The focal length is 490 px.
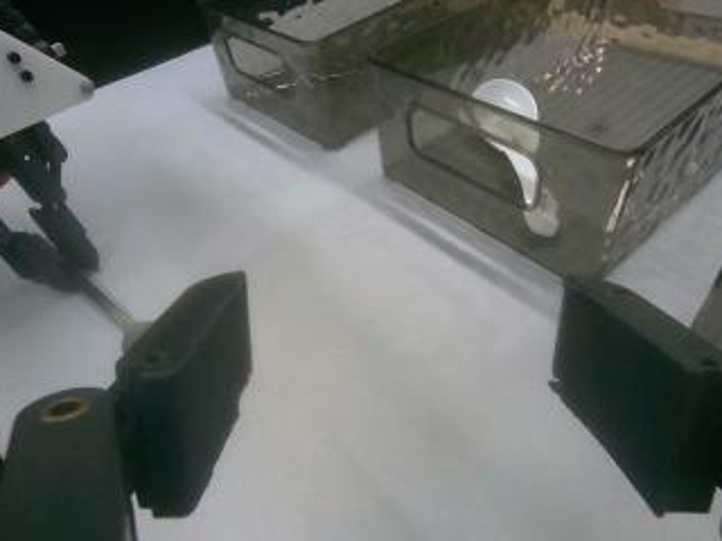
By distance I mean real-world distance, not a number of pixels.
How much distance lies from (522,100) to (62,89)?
10.23 inches

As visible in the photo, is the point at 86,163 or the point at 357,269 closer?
the point at 357,269

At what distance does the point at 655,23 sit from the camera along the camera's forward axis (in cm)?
37.8

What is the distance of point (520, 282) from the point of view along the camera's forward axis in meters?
0.243

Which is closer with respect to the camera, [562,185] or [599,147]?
[599,147]

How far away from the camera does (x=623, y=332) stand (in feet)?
0.263

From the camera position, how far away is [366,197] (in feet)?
0.999

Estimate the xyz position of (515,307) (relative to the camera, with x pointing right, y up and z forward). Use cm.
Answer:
(7.4, -1.8, 23.3)

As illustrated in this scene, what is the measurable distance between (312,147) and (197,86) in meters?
0.168

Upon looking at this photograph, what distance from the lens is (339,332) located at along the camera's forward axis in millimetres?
236

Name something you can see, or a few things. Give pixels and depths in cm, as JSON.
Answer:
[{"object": "handle", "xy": [109, 305], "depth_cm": 26.7}]

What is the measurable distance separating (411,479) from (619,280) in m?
0.139

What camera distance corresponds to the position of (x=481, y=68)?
331 mm

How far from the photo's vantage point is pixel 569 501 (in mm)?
173

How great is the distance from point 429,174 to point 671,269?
0.130m

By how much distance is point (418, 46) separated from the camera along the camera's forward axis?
0.286 meters

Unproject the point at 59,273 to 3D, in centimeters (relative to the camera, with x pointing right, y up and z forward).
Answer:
(-17.0, -0.2, 27.3)

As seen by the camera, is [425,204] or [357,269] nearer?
[357,269]
